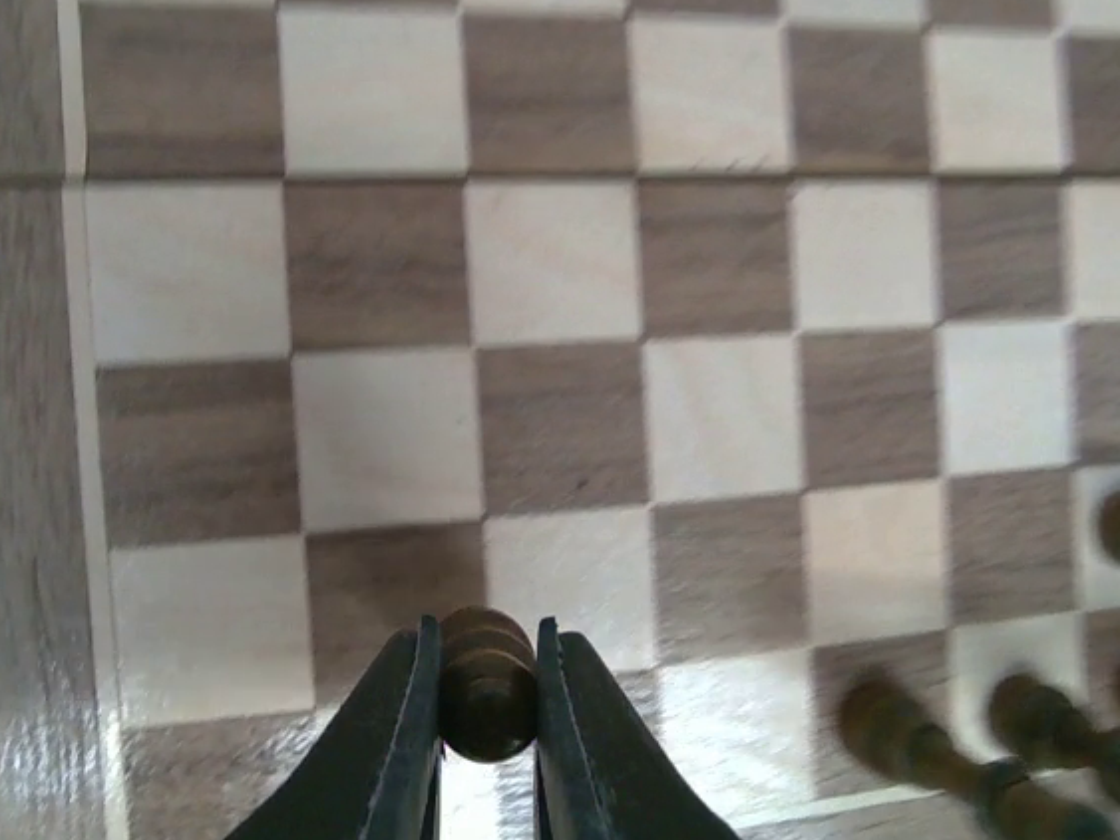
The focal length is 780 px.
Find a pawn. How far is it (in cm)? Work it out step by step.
Position in the image: (1037, 725)
Edge pixels: (1043, 767), (1079, 710)
Size in pixels = √((1079 − 1043)² + (767 − 710)²) = 67 px
Physical size ≈ 1.3 cm
Depth = focal length × physical size / size in pixels = 780 × 1.3 / 67 = 15.1 cm
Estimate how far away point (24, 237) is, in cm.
12.2
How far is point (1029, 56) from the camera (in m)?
0.154
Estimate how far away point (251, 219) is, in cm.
12.8
